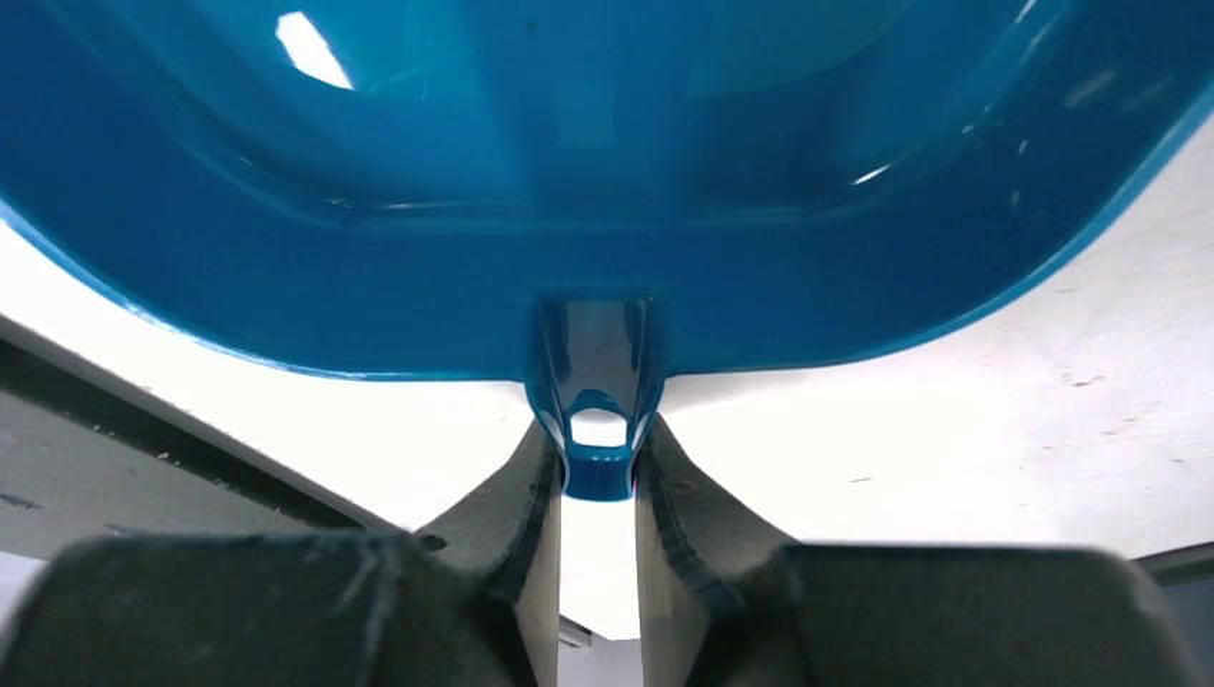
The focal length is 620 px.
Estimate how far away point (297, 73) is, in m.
0.087
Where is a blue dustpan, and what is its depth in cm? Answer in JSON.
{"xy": [587, 196], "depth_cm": 10.4}
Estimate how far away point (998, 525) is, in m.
0.256
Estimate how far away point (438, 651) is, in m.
0.039
